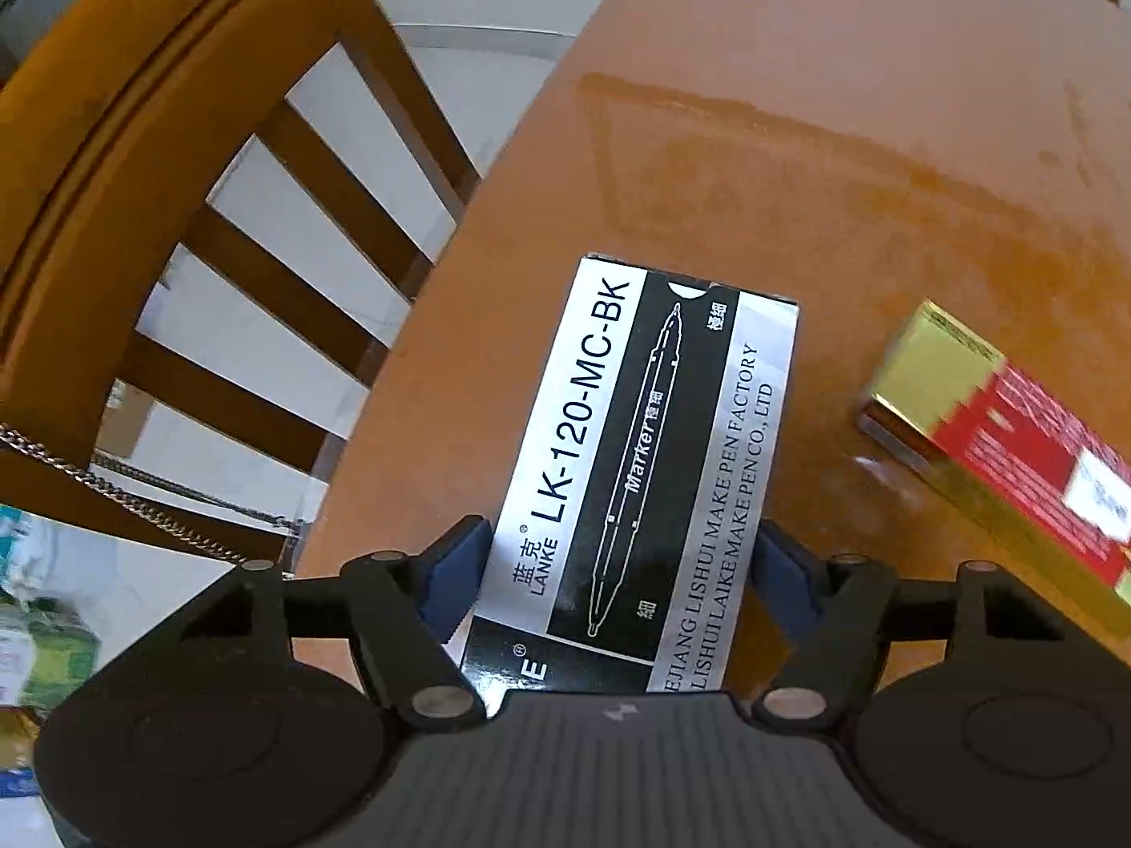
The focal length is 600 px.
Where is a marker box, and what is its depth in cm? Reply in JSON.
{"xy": [616, 573], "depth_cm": 11.9}
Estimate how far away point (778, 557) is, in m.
0.113
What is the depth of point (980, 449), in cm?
13.7
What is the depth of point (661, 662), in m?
0.112
